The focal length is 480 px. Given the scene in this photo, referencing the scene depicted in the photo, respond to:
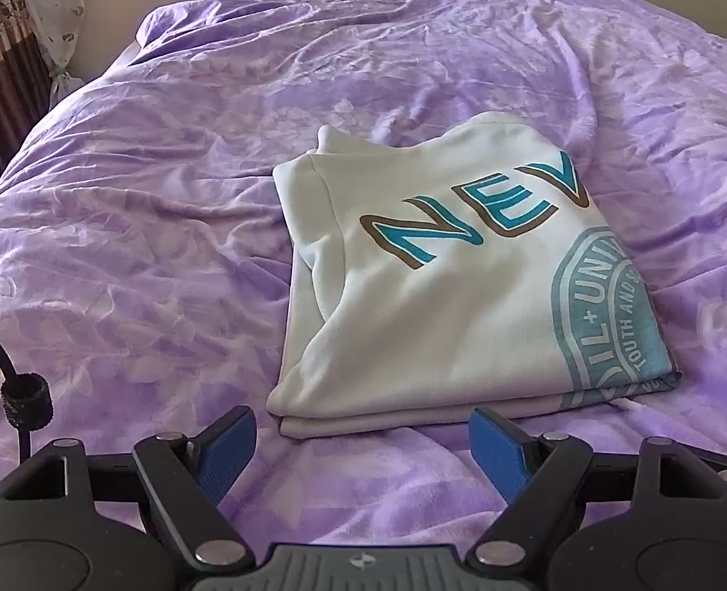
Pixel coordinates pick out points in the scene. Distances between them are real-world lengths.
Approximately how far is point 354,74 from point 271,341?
45.9 cm

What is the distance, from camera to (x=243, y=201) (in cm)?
38.4

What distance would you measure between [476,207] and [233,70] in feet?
1.496

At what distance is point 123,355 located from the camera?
0.785ft

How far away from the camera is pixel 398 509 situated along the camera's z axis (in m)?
0.179

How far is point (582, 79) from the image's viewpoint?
0.596m

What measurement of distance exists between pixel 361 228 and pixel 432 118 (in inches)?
10.32

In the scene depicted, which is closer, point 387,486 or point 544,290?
point 387,486

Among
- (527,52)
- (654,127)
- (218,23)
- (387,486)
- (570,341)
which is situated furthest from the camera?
(218,23)

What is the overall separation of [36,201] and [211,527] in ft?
1.329

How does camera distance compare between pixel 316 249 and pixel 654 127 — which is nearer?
pixel 316 249

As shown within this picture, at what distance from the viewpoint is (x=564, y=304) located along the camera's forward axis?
0.884 feet

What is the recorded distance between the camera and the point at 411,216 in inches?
13.95

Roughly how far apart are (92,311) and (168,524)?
0.232 meters

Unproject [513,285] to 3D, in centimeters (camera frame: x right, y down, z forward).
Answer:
(9.5, -0.6, 29.3)

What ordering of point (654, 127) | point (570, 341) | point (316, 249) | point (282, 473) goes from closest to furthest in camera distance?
point (282, 473) → point (570, 341) → point (316, 249) → point (654, 127)

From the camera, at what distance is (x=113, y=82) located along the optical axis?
0.567 meters

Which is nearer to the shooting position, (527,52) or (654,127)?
(654,127)

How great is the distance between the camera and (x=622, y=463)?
0.086m

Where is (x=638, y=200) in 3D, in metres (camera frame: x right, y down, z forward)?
(0.259, -0.090, 0.389)

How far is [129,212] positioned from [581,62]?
686 millimetres

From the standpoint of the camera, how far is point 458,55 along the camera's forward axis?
66.2 centimetres

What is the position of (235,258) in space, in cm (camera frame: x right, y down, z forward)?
(-9.1, -2.6, 33.1)
